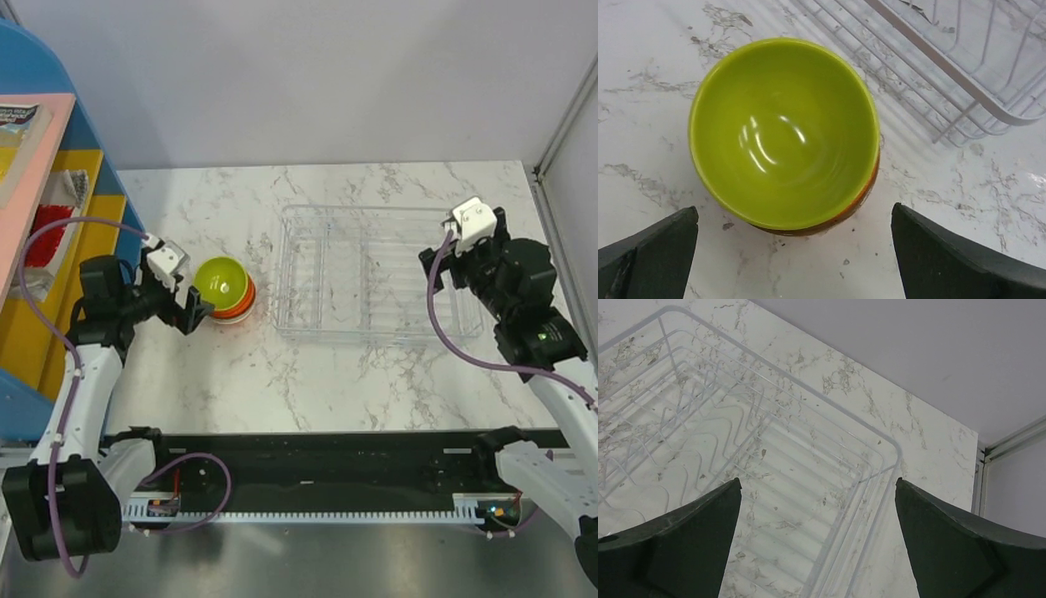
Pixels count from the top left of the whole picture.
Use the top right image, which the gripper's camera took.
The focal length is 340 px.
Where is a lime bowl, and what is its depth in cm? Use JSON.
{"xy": [784, 131], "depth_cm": 23.1}
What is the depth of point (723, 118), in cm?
21.2
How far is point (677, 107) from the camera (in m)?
0.341
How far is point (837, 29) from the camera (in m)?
0.359
